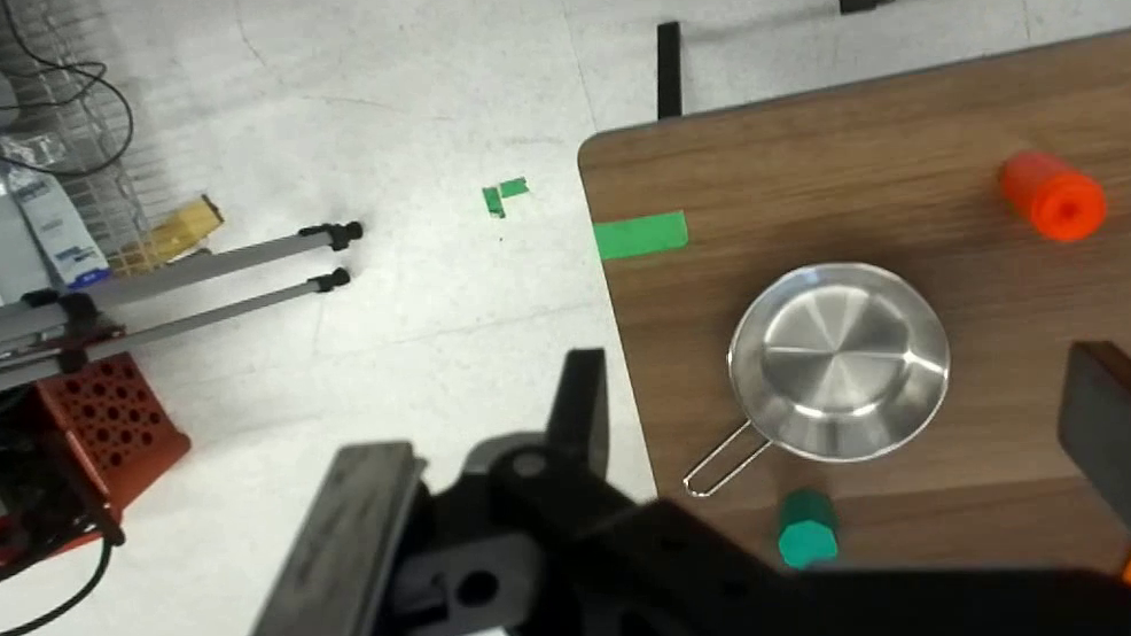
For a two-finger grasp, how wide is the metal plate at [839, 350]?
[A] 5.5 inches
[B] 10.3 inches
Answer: [A]
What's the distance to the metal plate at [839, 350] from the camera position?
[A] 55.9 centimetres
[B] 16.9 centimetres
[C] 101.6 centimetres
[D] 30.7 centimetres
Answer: [A]
